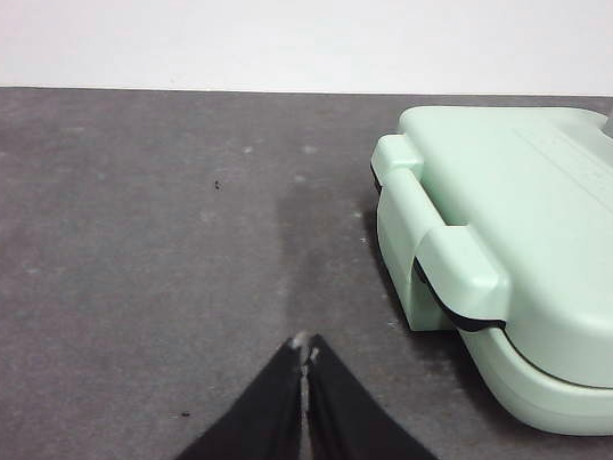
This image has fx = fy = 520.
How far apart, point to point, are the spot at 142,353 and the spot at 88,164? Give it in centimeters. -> 26.0 centimeters
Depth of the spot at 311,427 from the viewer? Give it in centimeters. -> 11.2 centimeters
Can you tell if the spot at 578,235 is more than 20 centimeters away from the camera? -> yes
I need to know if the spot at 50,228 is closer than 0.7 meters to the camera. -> yes
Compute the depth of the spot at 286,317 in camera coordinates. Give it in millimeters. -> 314 millimeters
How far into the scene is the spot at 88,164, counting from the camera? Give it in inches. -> 18.9 inches
